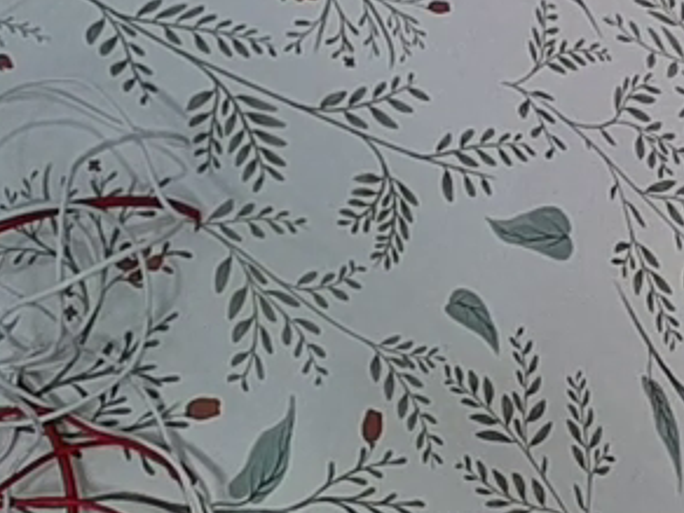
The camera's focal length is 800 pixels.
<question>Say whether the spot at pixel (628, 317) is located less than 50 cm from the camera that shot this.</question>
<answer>yes</answer>
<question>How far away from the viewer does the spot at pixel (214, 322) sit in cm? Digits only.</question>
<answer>23.1</answer>
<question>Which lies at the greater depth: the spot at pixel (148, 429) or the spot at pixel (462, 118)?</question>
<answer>spot at pixel (462, 118)</answer>
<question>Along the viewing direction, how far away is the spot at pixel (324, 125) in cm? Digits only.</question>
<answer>25.6</answer>
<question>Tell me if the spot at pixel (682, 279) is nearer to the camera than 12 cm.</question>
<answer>no</answer>
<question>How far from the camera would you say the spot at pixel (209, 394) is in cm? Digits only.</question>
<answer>22.5</answer>
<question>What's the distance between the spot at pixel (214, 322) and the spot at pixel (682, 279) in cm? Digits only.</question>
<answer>17.0</answer>
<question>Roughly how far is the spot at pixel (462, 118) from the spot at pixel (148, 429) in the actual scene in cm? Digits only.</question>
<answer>14.5</answer>
